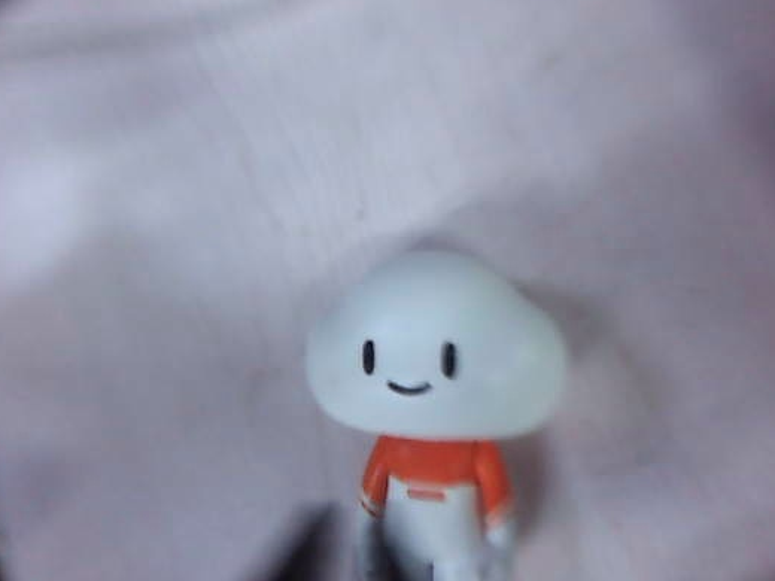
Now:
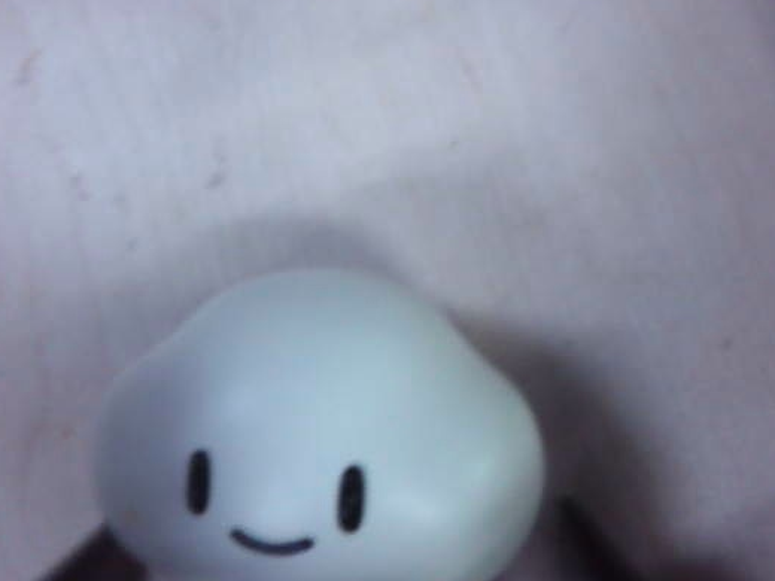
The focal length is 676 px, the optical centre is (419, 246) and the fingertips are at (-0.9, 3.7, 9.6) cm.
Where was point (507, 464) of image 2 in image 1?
[542, 351]
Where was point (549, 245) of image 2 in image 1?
[571, 236]
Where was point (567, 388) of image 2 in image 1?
[590, 325]
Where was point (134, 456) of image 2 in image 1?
[336, 349]
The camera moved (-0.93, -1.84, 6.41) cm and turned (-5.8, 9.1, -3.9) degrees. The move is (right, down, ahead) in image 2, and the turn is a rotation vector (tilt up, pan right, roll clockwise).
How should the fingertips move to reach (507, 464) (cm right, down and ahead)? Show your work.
In image 1: (542, 351)
Lens distortion: small
With the camera's turn undone = (542, 351) rotated by (5.8, -9.1, 3.9) degrees = (428, 285)
Parallax in y = 285 - 464 = -179 px
Pixels from centre = 285 - 246 = 39 px
Depth = (focal length * move down - pixels from centre * move ahead) / parallax = (676 * (-1.84) - 39 * 6.41) / (-179) = (-1243.84 - 249.99) / (-179) = -1493.83 / (-179) = 8.3 cm
Right of the camera = (x - centre x) * depth / focal length = (507 - 419) * 8.3 / 676 = 1.1 cm
Down from the camera = (y - centre y) * depth / focal length = (464 - 246) * 8.3 / 676 = 2.7 cm
Offset = (right, down, depth) - fingertips = (1.1, 2.7, 8.3) - (-0.9, 3.7, 9.6) = (2.0, -1.0, -1.3) cm
Is that point where the fingertips would close? maybe
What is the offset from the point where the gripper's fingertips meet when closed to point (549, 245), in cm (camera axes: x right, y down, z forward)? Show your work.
In image 1: (571, 236)
Lens distortion: small
With the camera's turn undone = (571, 236) rotated by (5.8, -9.1, 3.9) degrees = (464, 175)
Parallax in x = 464 - 549 = -85 px
Pixels from centre = 464 - 419 = 45 px
Depth = (focal length * move right - pixels from centre * move ahead) / parallax = (676 * (-0.93) - 45 * 6.41) / (-85) = (-628.68 - 288.45) / (-85) = -917.13 / (-85) = 10.8 cm
Right of the camera = (x - centre x) * depth / focal length = (549 - 419) * 10.8 / 676 = 2.1 cm
Down from the camera = (y - centre y) * depth / focal length = (245 - 246) * 10.8 / 676 = 0.0 cm
Offset = (right, down, depth) - fingertips = (2.1, 0.0, 10.8) - (-0.9, 3.7, 9.6) = (3.0, -3.7, 1.2) cm
Is that point where the fingertips would close? no
